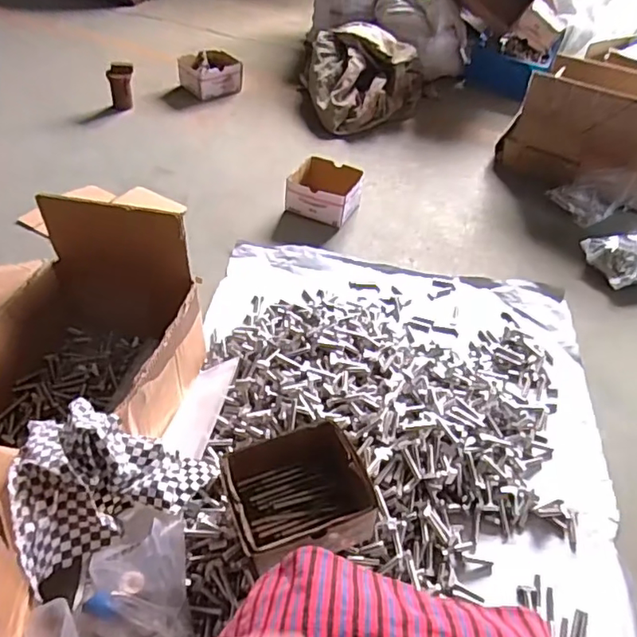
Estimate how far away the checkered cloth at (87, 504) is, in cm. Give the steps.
Endpoints: (29, 584), (216, 466)
True span ≈ 25.1 cm
Span in the image = sqrt((216 - 29)^2 + (584 - 466)^2) = 221 px
Focal length ≈ 550 px
Depth = focal length * true span / span in the image = 550 * 25.1 / 221 = 62.5 cm
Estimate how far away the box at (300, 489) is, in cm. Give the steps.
Endpoints: (232, 516), (368, 475)
True span ≈ 17.1 cm
Span in the image = sqrt((368 - 232)^2 + (516 - 475)^2) = 142 px
Depth = focal length * true span / span in the image = 550 * 17.1 / 142 = 66.2 cm
